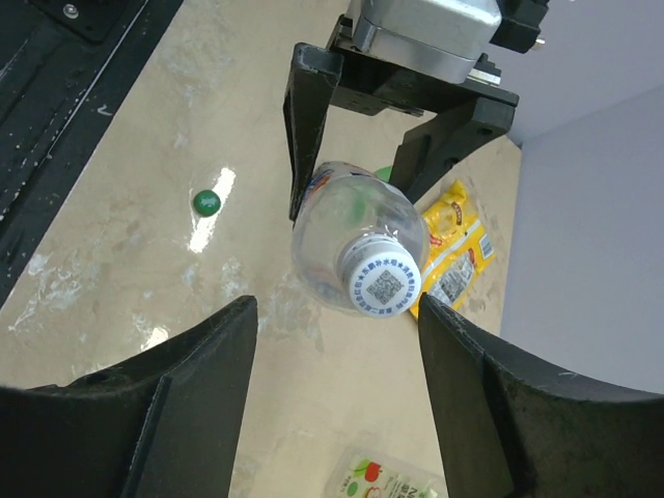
- Give the 3D distance separating the point at (178, 183) and the point at (509, 68).
- Just about 0.658 meters.
- Estimate how far from the lens the point at (405, 55) is.
- It's 0.132 meters away.
- From where the camera stands, is the point at (526, 233) or the point at (178, 183) closer?
- The point at (178, 183) is closer to the camera.
